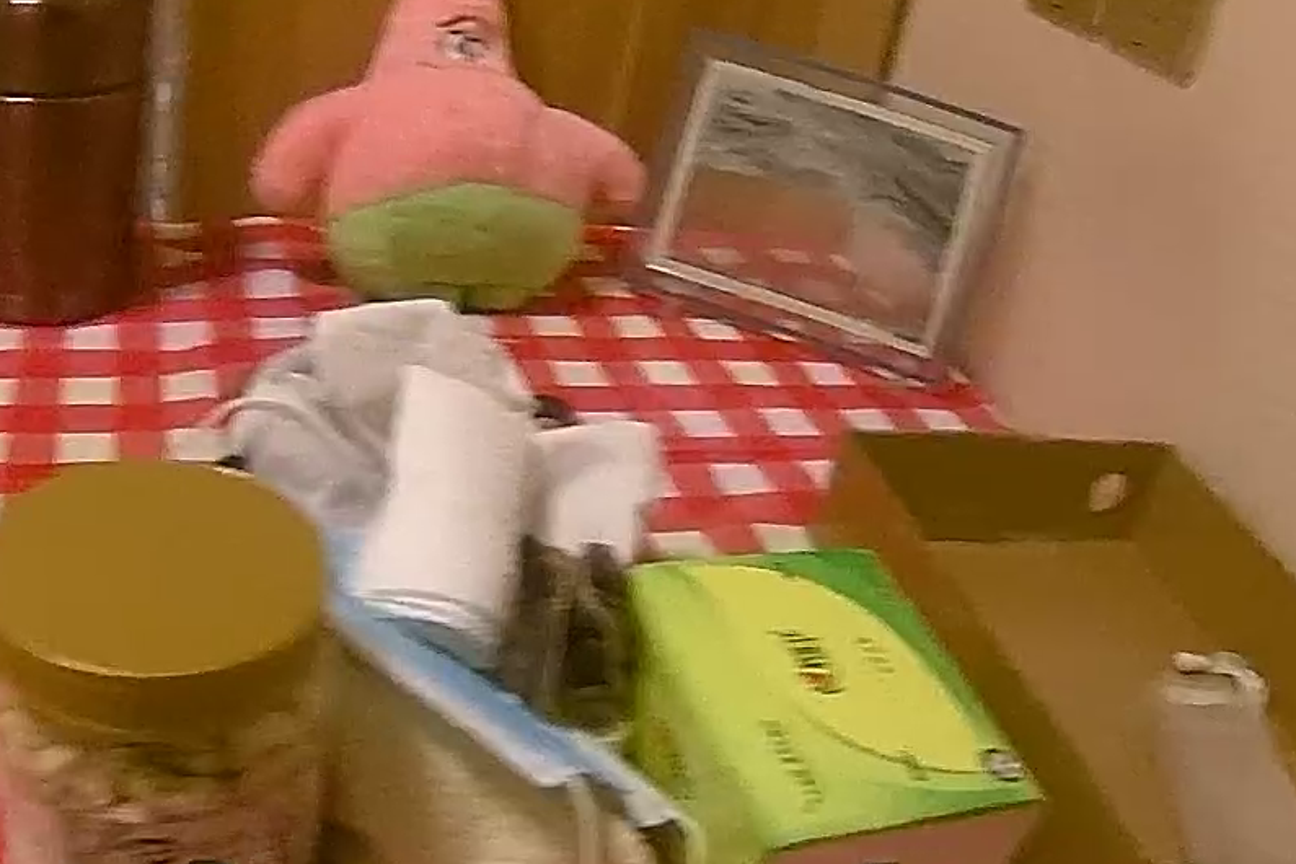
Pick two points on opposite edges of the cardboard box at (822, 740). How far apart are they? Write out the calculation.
Physical span ≈ 10.4 cm
Endpoints: (668, 791), (972, 692)
Span in pixels = √((972 − 668)² + (791 − 692)²) = 320 px
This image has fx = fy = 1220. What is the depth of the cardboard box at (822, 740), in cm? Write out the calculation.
Depth = focal length × physical span / span in pixels = 1220 × 10.4 / 320 = 39.6 cm
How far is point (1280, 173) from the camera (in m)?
0.51
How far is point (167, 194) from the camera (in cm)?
78.1
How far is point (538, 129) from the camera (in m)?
0.68
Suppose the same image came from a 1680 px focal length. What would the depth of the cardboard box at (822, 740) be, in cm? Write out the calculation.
Depth = focal length × physical span / span in pixels = 1680 × 10.4 / 320 = 54.6 cm
